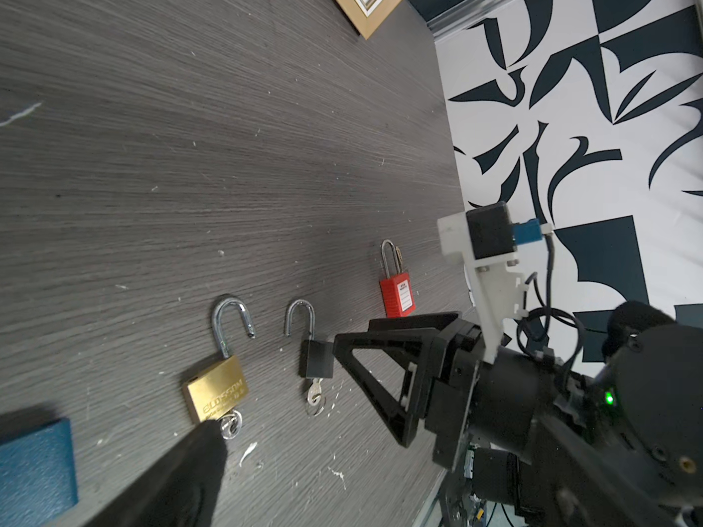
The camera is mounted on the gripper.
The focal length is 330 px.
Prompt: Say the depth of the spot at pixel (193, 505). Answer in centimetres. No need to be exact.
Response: The spot at pixel (193, 505) sits 9 centimetres from the camera.

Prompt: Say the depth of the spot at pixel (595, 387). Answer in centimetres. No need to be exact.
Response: The spot at pixel (595, 387) sits 16 centimetres from the camera.

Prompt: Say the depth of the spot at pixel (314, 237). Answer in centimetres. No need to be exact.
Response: The spot at pixel (314, 237) sits 31 centimetres from the camera.

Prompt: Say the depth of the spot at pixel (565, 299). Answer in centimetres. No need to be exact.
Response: The spot at pixel (565, 299) sits 67 centimetres from the camera.

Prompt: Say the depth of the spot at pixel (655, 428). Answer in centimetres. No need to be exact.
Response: The spot at pixel (655, 428) sits 12 centimetres from the camera.

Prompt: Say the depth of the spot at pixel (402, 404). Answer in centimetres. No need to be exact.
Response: The spot at pixel (402, 404) sits 22 centimetres from the camera.

